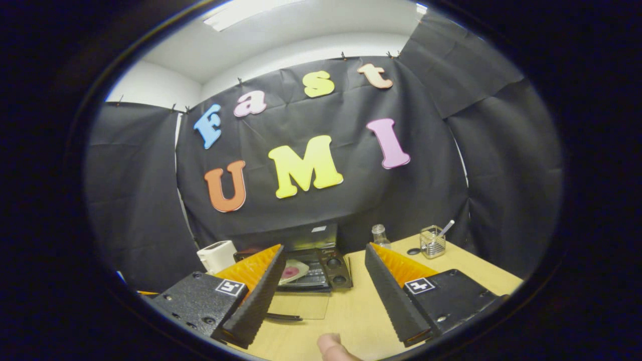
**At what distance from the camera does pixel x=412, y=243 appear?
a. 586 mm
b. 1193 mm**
a.

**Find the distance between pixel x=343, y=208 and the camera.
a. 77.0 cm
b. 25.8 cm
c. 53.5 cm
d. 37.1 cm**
a.

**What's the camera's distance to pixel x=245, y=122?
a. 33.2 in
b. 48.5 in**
a.

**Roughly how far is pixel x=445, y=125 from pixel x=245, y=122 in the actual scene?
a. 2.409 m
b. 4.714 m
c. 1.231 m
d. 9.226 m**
c.

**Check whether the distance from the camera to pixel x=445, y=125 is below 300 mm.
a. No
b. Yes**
a.

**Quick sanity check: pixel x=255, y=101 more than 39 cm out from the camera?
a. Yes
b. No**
a.

